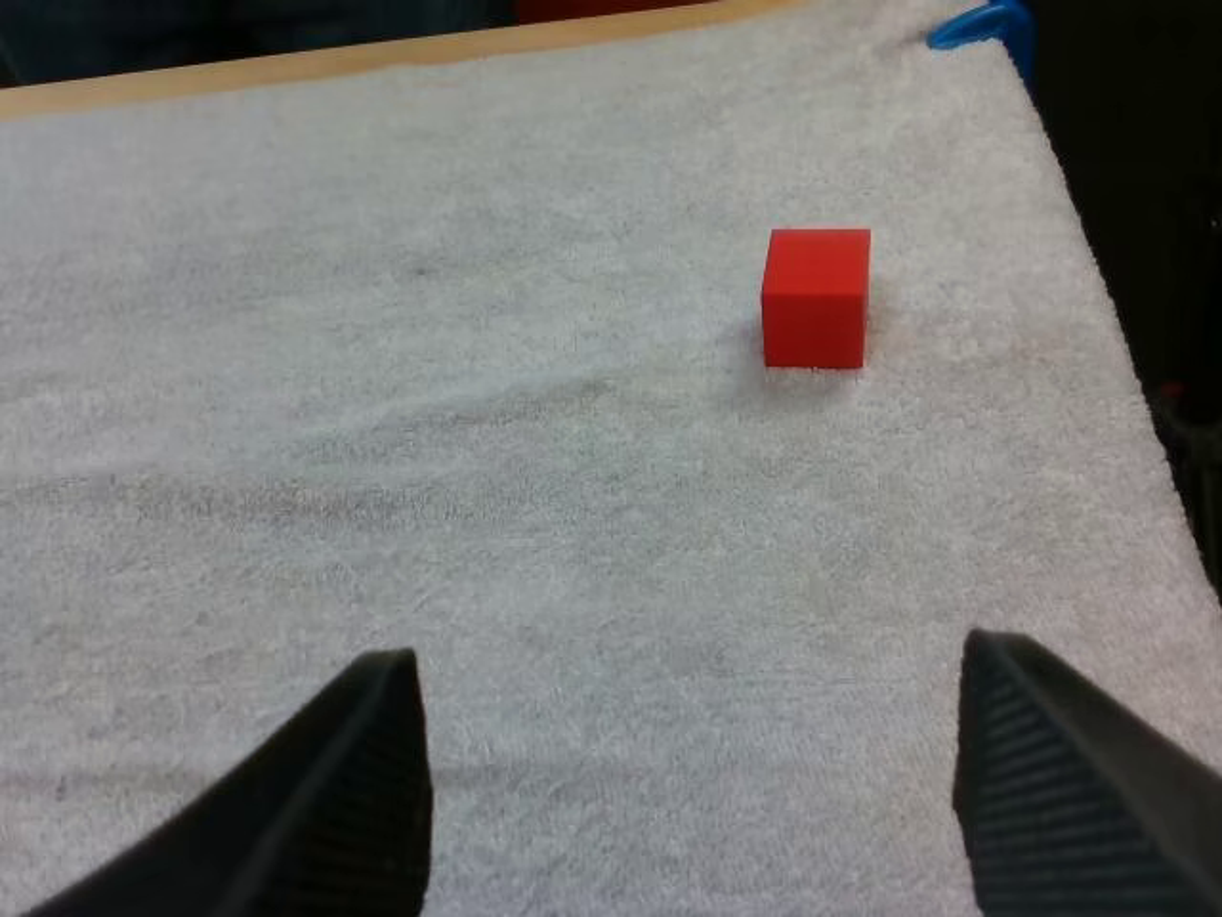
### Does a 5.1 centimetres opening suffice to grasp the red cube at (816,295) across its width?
yes

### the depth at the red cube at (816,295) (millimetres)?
431

